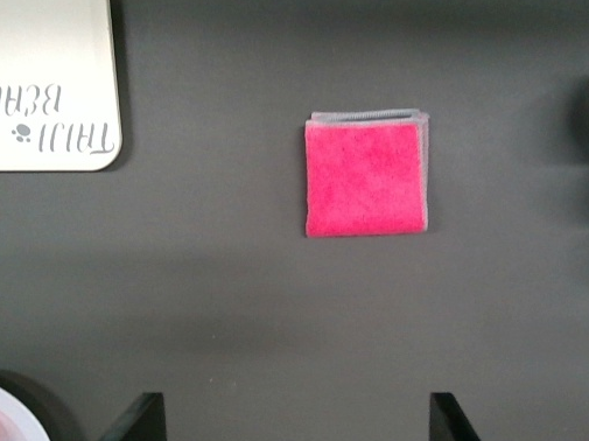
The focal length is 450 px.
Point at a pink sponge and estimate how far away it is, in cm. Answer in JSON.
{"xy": [367, 159], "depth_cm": 44.0}
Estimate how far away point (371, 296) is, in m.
0.483
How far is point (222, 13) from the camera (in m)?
0.430
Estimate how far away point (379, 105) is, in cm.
44.2
